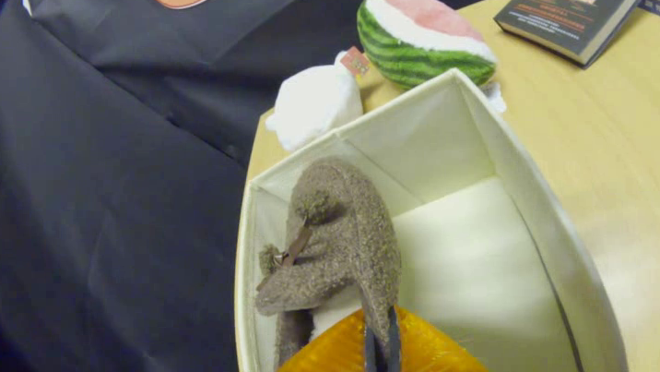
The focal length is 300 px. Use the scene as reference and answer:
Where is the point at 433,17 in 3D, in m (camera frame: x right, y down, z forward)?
(0.114, -0.237, 0.290)

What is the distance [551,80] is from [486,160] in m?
0.198

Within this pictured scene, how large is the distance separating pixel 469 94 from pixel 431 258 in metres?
0.186

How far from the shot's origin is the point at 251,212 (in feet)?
0.767

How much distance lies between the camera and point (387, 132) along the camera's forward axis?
0.692 ft

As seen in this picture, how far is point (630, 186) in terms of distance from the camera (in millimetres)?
168

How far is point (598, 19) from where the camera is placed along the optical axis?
0.198m

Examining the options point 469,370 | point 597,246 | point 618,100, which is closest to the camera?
point 469,370

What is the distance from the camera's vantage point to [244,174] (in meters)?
0.950

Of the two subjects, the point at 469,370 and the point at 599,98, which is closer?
the point at 469,370

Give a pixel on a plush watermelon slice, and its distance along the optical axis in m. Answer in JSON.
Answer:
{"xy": [422, 37], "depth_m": 0.287}

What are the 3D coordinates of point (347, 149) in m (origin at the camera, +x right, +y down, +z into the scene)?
(0.013, -0.032, 0.226)

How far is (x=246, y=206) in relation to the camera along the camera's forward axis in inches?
9.27

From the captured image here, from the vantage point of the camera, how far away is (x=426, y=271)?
10.59 inches

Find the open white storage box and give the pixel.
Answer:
[533,210]

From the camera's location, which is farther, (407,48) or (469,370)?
(407,48)

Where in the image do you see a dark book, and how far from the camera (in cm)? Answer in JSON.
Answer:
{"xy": [574, 2], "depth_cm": 22.4}

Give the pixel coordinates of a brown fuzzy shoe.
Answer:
(339, 237)

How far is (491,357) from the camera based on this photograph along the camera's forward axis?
18.2 centimetres

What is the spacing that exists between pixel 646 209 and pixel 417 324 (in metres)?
0.245

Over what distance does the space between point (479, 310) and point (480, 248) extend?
67 mm
